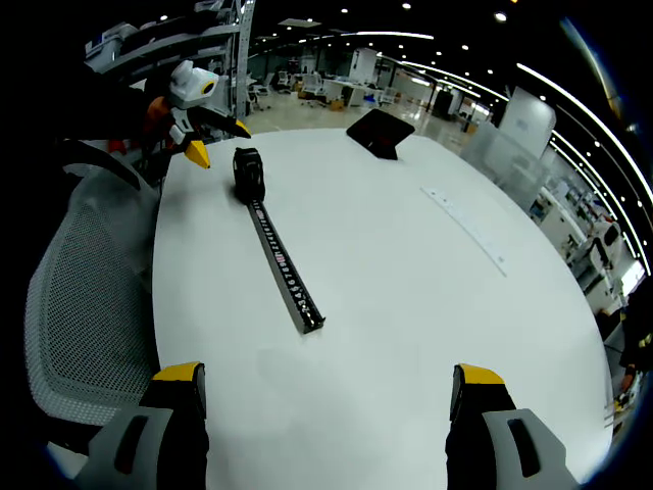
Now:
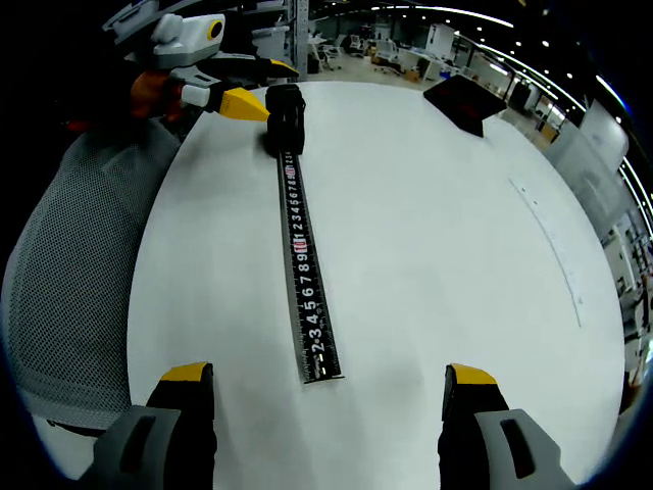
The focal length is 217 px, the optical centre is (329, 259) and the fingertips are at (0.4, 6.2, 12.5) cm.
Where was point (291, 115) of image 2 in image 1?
[255, 174]
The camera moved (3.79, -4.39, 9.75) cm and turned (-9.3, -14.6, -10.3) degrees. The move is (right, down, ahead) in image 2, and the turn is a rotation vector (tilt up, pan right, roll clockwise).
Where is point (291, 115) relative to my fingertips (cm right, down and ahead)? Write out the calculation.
Same point in image 1: (255, 174)
Lens distortion: large, but it has little effect on this depth
Without the rotation = (255, 174) rotated by (9.3, 14.6, 10.3) degrees = (329, 128)
Shift in x = 329 - 291 = 38 px
Pixels from centre = 329 - 329 = 0 px
Depth = (focal length * move right - pixels from centre * move ahead) / shift = (217 * 3.79 - 0 * 9.75) / 38 = (822.43 - 0) / 38 = 822.43 / 38 = 21.6 cm
Right of the camera ≈ -4.5 cm
Down from the camera ≈ -17.3 cm
From the fingertips = (right, down, depth) - fingertips = (-4.5, -17.3, 21.6) - (0.4, 6.2, 12.5) = (-4.9, -23.5, 9.1) cm
Between the fingers? no
